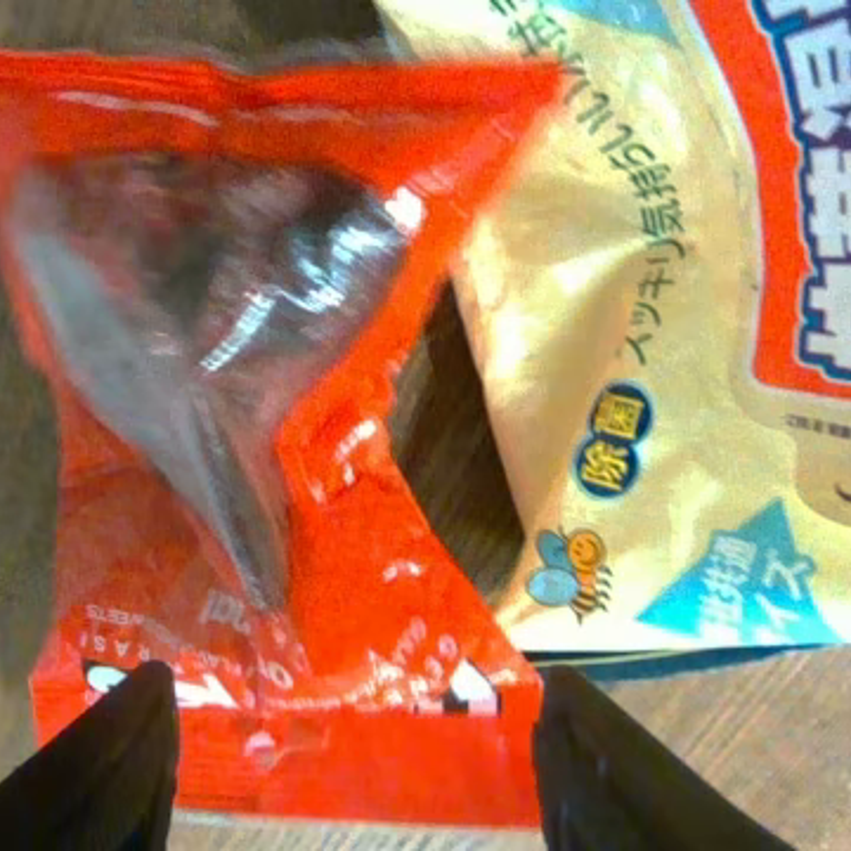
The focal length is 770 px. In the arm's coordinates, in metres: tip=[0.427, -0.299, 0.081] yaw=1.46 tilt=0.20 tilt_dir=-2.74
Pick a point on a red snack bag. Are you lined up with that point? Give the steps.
Red snack bag: at (221, 202)
Going straight down, the gripper lands at: (379, 547)
Gap right in the image ~ -0.028 m
Gap up in the image ~ 0.061 m
Image right, in the arm's axes = (cos(yaw), sin(yaw)) = (cos(1.46), sin(1.46)) = (0.111, 0.994)
Image up, in the arm's axes = (-sin(yaw), cos(yaw)) = (-0.994, 0.111)
Move = gap right * image right + gap up * image up = -0.028 * (0.111, 0.994) + 0.061 * (-0.994, 0.111) = (-0.064, -0.021) m
Goal = tip + move = (0.427, -0.299) + (-0.064, -0.021) = (0.363, -0.320) m
Distance to move = sqrt((-0.064)**2 + (-0.021)**2) = 0.067 m
Lined up (within 0.02 m)? 0.067 >= 0.02, so no
